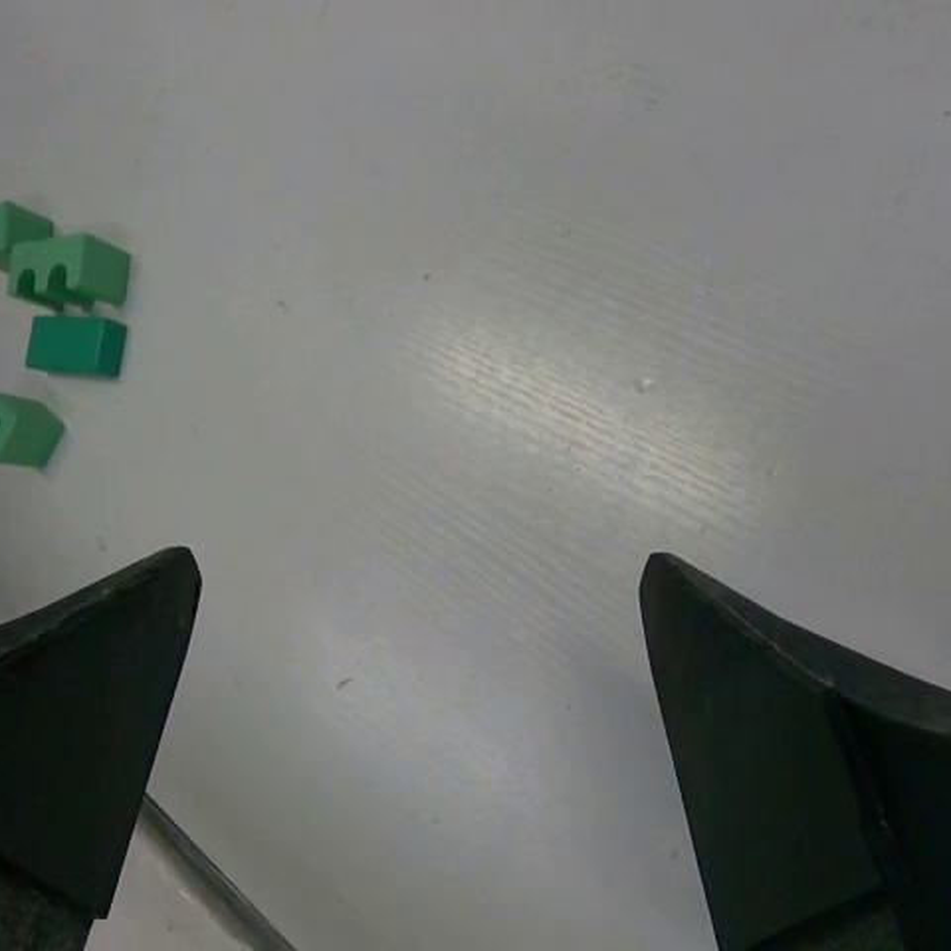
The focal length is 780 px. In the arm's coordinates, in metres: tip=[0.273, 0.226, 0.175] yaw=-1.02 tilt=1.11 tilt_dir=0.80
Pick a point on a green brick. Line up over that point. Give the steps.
Green brick: pixel (16, 430)
Where the gripper would land: (624, 588)
Gap right in the image ≈ -0.311 m
Gap up in the image ≈ 0.086 m
Image right, in the arm's axes = (cos(yaw), sin(yaw)) = (cos(-1.02), sin(-1.02)) = (0.523, -0.852)
Image up, in the arm's axes = (-sin(yaw), cos(yaw)) = (0.852, 0.523)
Move = gap right × image right + gap up × image up = -0.311 × (0.523, -0.852) + 0.086 × (0.852, 0.523) = (-0.089, 0.310) m
Goal = tip + move = (0.273, 0.226) + (-0.089, 0.310) = (0.184, 0.536) m
Distance to move = √((-0.089)² + 0.310²) = 0.323 m
Already lined up (within 0.02 m)? 0.323 ≥ 0.02, so no
